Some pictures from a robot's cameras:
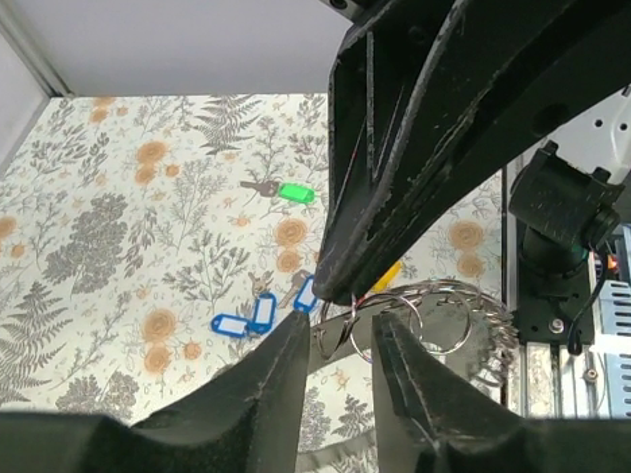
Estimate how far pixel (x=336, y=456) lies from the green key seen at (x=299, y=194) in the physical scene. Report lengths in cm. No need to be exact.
32

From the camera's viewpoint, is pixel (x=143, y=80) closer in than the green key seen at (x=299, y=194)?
Nope

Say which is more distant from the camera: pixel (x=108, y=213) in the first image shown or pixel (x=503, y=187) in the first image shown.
pixel (x=108, y=213) in the first image shown

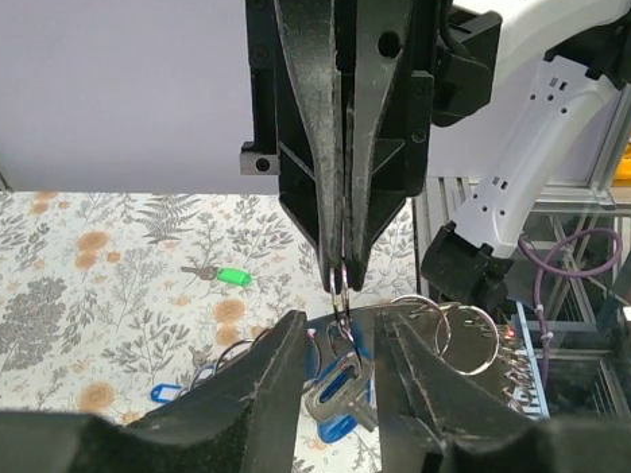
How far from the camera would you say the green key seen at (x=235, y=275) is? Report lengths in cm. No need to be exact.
73

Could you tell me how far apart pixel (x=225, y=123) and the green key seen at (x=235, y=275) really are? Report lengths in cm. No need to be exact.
26

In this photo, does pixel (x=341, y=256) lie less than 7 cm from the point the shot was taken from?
Nope

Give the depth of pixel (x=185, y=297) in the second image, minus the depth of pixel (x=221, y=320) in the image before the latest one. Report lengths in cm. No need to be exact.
13

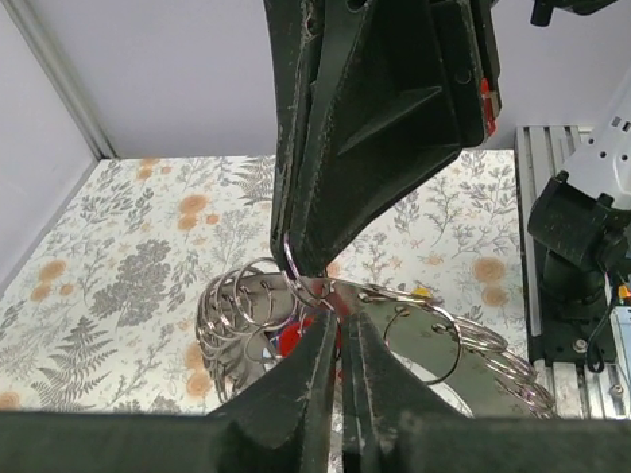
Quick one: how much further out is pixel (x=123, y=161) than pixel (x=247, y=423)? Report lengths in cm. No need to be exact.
88

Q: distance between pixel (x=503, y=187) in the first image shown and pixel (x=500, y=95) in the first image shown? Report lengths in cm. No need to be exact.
51

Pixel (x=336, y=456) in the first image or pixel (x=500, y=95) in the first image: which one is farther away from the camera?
pixel (x=336, y=456) in the first image

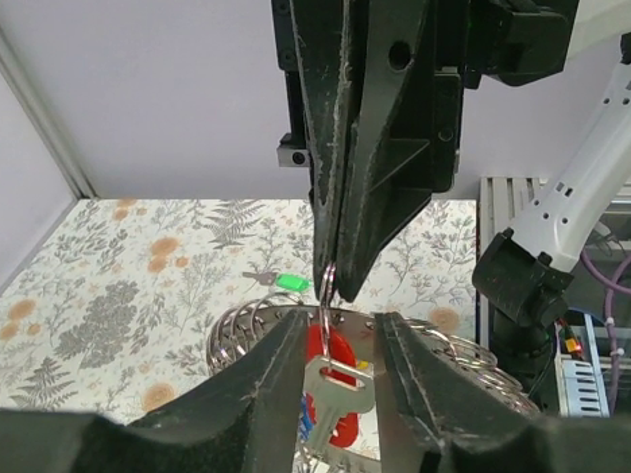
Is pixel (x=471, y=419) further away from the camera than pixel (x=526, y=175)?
Nope

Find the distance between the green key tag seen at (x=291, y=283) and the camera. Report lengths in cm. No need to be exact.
73

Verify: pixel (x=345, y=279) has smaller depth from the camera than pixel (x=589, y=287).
Yep

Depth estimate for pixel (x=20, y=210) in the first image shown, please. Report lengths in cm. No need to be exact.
74

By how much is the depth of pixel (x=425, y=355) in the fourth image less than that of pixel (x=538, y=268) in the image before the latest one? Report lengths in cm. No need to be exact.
48

